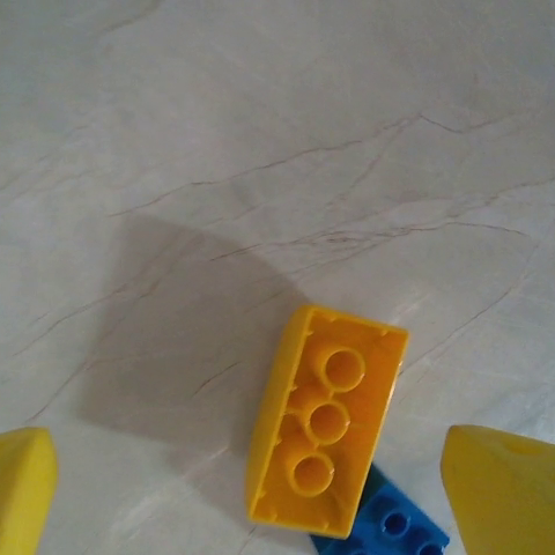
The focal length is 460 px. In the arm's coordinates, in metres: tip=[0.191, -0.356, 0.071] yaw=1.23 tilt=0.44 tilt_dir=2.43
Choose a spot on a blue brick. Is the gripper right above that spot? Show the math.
Blue brick: at (391, 526)
Going straight down, the gripper lands at: (217, 381)
Gap right in the image: about 0.051 m
Gap up in the image: about -0.041 m
Image right, in the arm's axes = (cos(yaw), sin(yaw)) = (cos(1.23), sin(1.23)) = (0.334, 0.942)
Image up, in the arm's axes = (-sin(yaw), cos(yaw)) = (-0.942, 0.334)
Move = gap right * image right + gap up * image up = 0.051 * (0.334, 0.942) + (-0.041) * (-0.942, 0.334) = (0.056, 0.034) m
New position = tip + move = (0.191, -0.356) + (0.056, 0.034) = (0.247, -0.322) m
Length of the move = sqrt(0.056^2 + 0.034^2) = 0.066 m
Lined up (within 0.02 m)? 0.066 >= 0.02, so no
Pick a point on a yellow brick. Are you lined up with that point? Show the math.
Yellow brick: at (327, 423)
Going straight down, the gripper lands at: (217, 381)
Gap right in the image: about 0.031 m
Gap up in the image: about -0.008 m
Image right, in the arm's axes = (cos(yaw), sin(yaw)) = (cos(1.23), sin(1.23)) = (0.334, 0.942)
Image up, in the arm's axes = (-sin(yaw), cos(yaw)) = (-0.942, 0.334)
Move = gap right * image right + gap up * image up = 0.031 * (0.334, 0.942) + (-0.008) * (-0.942, 0.334) = (0.018, 0.027) m
New position = tip + move = (0.191, -0.356) + (0.018, 0.027) = (0.209, -0.329) m
Length of the move = sqrt(0.018^2 + 0.027^2) = 0.032 m
Lined up (within 0.02 m)? 0.032 >= 0.02, so no
